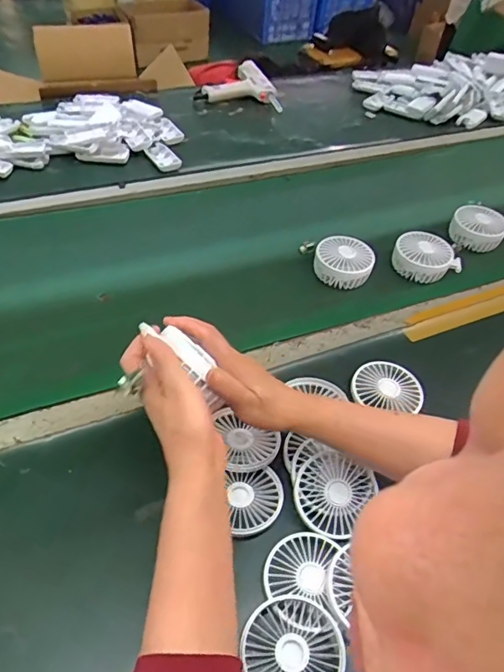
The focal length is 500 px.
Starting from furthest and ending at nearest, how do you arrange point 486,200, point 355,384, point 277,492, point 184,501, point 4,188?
1. point 486,200
2. point 4,188
3. point 355,384
4. point 277,492
5. point 184,501

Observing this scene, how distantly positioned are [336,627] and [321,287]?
1.554 ft

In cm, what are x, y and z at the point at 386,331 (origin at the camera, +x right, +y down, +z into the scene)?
(18.7, -0.6, 69.5)

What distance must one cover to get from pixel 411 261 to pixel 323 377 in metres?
0.27

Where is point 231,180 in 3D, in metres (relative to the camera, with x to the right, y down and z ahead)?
(-0.039, -0.286, 0.929)

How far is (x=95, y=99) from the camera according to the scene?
43.66 inches

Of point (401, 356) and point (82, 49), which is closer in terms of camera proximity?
point (401, 356)

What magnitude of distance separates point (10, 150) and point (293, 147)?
54.6 cm

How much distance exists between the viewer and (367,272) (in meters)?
0.74

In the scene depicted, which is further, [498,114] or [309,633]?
[498,114]

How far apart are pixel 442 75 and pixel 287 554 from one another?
1279mm

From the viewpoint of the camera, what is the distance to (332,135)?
3.632 feet

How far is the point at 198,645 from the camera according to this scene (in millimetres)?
338

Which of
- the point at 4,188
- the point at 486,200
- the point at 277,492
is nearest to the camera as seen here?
the point at 277,492

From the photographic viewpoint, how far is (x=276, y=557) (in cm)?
47.7

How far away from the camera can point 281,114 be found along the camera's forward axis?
1143 mm

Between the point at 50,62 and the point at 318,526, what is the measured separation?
5.084ft

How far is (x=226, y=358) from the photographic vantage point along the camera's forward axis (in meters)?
0.46

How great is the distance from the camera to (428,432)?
0.46 m

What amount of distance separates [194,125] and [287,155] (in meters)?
0.24

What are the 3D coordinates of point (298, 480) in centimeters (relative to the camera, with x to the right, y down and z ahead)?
(4.9, 15.2, 51.8)

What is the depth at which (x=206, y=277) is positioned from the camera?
2.552 ft

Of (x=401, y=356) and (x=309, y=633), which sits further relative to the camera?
(x=401, y=356)
